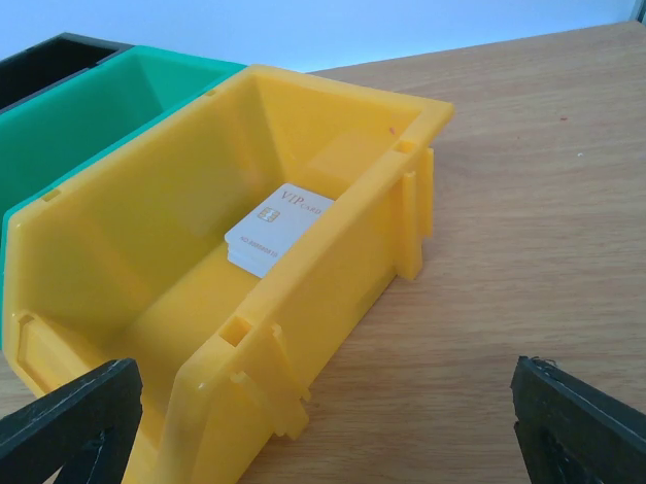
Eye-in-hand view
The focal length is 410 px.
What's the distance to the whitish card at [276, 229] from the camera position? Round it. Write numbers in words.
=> twenty-two centimetres
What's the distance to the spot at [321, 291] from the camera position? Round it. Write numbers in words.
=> fourteen centimetres
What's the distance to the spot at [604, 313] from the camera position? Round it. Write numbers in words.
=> seventeen centimetres
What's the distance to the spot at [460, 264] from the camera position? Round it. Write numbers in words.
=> twenty-one centimetres
